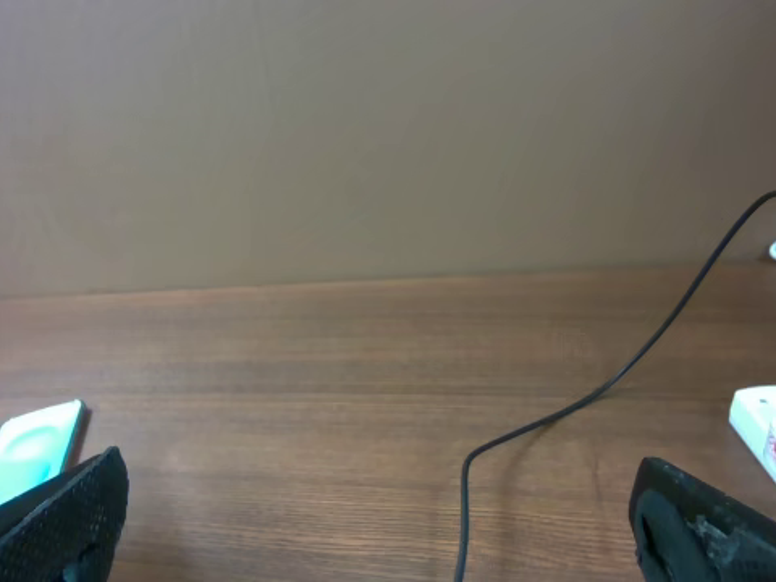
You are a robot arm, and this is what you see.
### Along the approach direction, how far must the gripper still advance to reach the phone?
253 mm

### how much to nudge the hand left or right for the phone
Left by 277 mm

